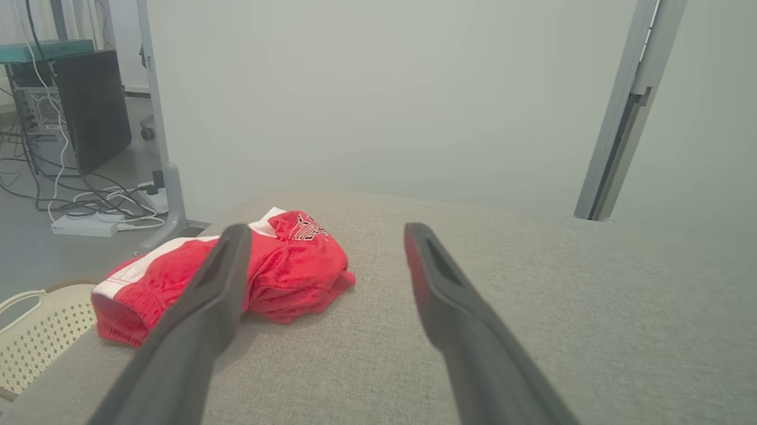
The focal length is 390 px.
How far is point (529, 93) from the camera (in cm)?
71.2
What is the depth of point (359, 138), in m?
0.840
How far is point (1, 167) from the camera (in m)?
1.704
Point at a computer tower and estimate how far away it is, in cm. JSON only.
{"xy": [71, 113], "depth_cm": 150.4}
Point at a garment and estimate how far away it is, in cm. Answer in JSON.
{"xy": [298, 268], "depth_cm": 28.7}
